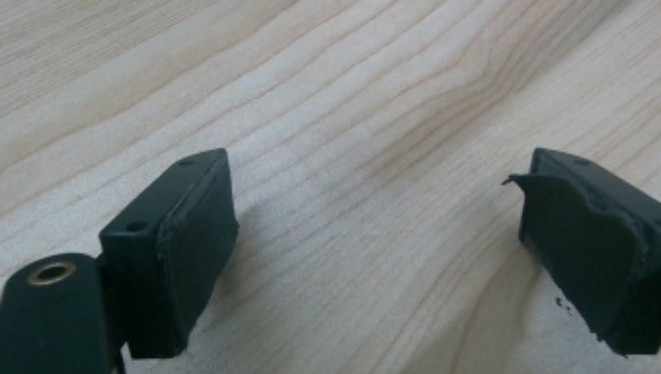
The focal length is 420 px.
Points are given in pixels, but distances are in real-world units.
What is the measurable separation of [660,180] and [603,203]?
58 millimetres

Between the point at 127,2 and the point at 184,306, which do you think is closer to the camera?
the point at 184,306

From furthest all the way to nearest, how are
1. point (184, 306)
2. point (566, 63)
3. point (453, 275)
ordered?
1. point (566, 63)
2. point (453, 275)
3. point (184, 306)

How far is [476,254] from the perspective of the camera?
10.3cm

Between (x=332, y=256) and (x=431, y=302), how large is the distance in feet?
0.086

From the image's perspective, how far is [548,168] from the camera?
85 mm

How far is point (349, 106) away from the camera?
0.402ft

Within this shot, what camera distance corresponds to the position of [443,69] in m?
0.127

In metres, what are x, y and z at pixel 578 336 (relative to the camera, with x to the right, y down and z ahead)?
(0.057, 0.034, 0.094)

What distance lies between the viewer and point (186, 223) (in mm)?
72

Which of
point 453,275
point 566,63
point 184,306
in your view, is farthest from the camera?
point 566,63

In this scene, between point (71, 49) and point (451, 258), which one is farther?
point (71, 49)

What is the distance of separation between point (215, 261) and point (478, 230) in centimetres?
6.4

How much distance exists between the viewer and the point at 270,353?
9.5 centimetres

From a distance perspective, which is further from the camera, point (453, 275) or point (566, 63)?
point (566, 63)

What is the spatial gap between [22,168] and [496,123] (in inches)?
5.14

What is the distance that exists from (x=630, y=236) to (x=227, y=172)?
0.075m

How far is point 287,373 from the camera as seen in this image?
0.093 meters

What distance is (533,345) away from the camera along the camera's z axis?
0.094 m

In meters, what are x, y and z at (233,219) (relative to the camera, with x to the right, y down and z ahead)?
(-0.024, 0.008, 0.106)

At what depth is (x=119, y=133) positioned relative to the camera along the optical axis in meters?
0.121

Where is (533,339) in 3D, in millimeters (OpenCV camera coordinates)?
(47, 35, 94)
